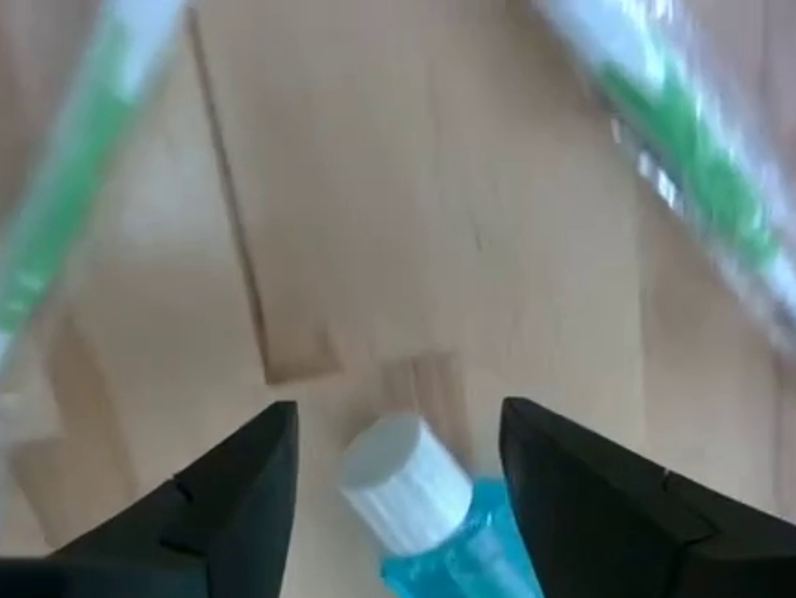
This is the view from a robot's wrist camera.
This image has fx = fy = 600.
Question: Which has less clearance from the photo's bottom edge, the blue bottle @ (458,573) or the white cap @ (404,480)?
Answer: The blue bottle.

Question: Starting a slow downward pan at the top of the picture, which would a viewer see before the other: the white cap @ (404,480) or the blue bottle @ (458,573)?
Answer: The white cap.

